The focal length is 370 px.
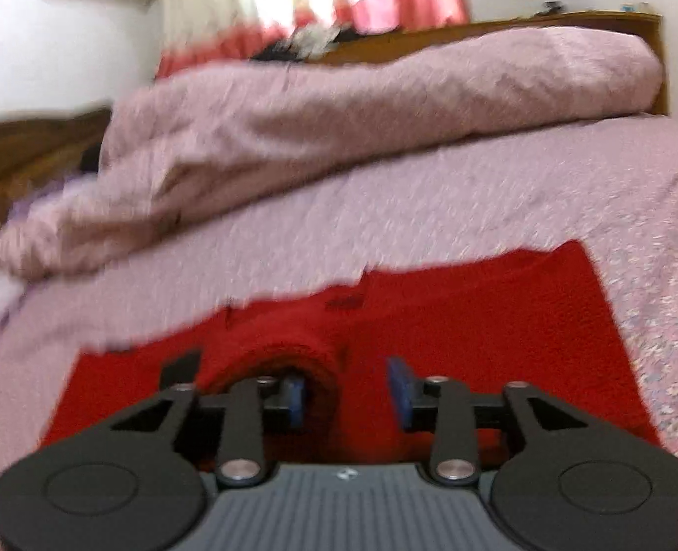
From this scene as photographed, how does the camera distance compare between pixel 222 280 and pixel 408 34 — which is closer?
pixel 222 280

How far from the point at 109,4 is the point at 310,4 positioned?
1493 mm

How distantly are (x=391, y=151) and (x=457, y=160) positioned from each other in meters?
0.125

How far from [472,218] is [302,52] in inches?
85.33

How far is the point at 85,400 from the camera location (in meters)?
0.230

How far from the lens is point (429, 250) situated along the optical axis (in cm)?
34.0

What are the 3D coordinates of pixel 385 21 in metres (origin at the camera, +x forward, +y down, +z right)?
(2.036, -1.714, 0.304)

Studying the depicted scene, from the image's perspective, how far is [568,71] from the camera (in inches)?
19.96

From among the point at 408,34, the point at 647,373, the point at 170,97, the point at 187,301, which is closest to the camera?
the point at 647,373

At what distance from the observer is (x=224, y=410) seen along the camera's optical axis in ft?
0.262

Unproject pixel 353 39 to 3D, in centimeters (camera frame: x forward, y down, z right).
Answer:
(203.6, -153.2, 8.6)

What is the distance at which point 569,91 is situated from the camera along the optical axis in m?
0.503

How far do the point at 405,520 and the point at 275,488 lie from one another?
21 mm

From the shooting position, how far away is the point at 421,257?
1.095 feet

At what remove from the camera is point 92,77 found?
1.615m

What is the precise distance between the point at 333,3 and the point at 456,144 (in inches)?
91.30

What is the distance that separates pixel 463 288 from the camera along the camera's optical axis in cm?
24.6

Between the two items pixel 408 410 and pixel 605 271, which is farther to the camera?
pixel 605 271

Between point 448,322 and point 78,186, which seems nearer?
point 448,322

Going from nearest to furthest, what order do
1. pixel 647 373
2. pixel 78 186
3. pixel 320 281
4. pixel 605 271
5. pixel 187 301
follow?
pixel 647 373, pixel 605 271, pixel 320 281, pixel 187 301, pixel 78 186

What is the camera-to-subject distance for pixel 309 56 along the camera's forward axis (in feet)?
6.489

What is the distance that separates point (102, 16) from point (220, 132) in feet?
7.521

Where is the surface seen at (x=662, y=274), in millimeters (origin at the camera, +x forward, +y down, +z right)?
(198, -1, 245)
